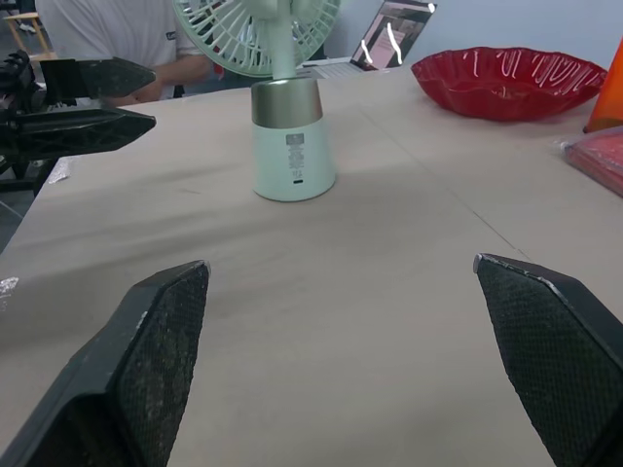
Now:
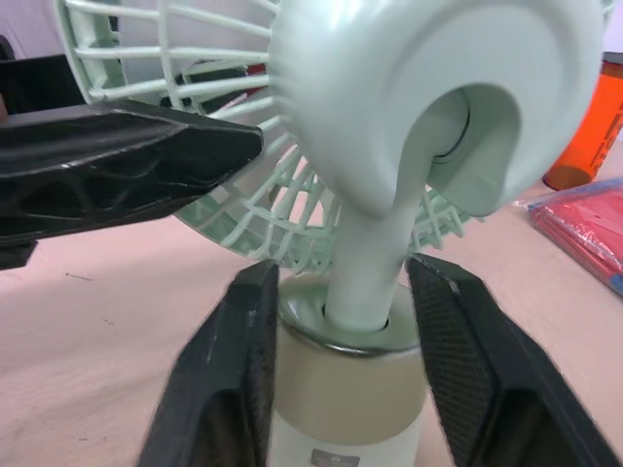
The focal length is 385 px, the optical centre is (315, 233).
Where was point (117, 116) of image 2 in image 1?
moved
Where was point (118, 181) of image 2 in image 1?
on the gripper
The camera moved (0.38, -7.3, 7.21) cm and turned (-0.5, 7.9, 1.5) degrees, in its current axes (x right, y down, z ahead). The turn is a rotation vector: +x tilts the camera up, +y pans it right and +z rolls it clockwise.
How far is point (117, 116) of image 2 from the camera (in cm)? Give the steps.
In image 1: it moved, so can't triangulate
Depth ≈ 7.6 cm
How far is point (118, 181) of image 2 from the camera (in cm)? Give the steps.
In image 1: it moves with the camera, so can't triangulate
Depth ≈ 7.9 cm
